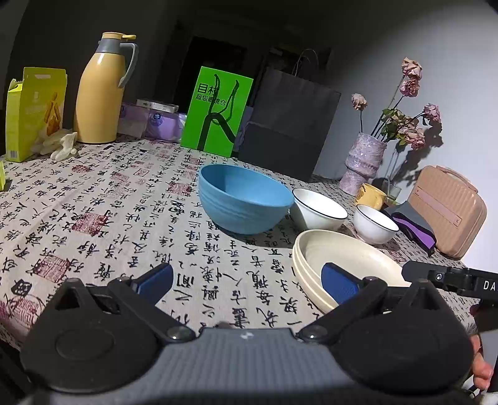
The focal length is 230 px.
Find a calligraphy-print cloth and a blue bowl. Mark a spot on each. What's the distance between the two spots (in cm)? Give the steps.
Calligraphy-print cloth: at (93, 202), depth ≈ 30.2 cm
Blue bowl: at (243, 202), depth ≈ 29.1 cm
Offset in the image plane ≈ 23.2 cm
Depth offset = 30.2 − 29.1 = 1.1 cm
Total distance = √(offset in the image plane² + depth offset²) = √(23.2² + 1.1²) = 23.2 cm
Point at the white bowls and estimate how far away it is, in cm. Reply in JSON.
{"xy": [317, 212], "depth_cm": 38.0}
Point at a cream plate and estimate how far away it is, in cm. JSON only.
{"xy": [342, 252], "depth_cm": 36.9}
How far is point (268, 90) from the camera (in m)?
0.696
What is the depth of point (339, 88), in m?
1.834
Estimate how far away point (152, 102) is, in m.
0.667
